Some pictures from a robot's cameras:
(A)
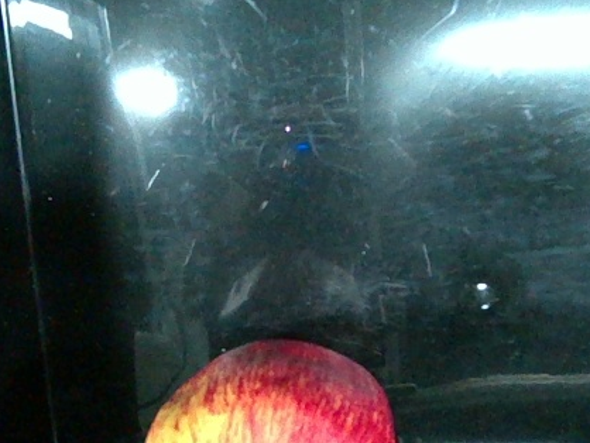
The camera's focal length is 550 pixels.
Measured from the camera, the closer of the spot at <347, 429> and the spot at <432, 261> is the spot at <347, 429>.
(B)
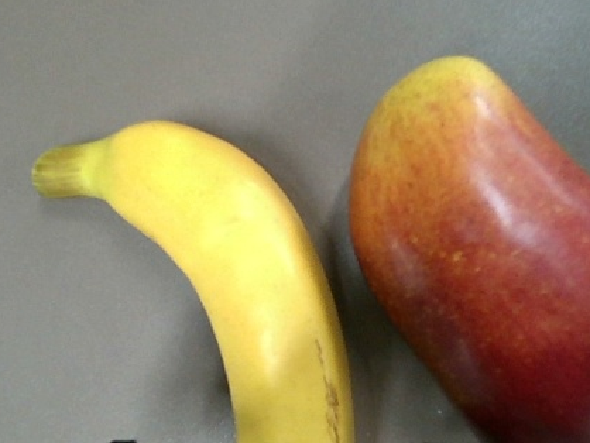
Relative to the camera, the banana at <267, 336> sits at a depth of 5.8 inches.
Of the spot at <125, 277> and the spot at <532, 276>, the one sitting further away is the spot at <125, 277>.
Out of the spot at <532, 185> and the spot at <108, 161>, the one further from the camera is the spot at <108, 161>.
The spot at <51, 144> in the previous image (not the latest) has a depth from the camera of 7.0 inches.
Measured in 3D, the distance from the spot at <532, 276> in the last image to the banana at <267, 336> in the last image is 2.7 inches.
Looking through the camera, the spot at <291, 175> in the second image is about 7.4 inches away.
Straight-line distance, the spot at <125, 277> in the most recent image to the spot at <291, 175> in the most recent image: 2.8 inches.
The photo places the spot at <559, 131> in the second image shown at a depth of 6.9 inches.
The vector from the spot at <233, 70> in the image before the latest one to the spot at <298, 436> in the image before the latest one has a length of 4.3 inches.
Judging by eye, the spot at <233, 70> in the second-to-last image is 6.7 inches from the camera.
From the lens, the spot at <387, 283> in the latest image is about 5.4 inches away.
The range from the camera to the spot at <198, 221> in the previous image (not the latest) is 7.1 inches.
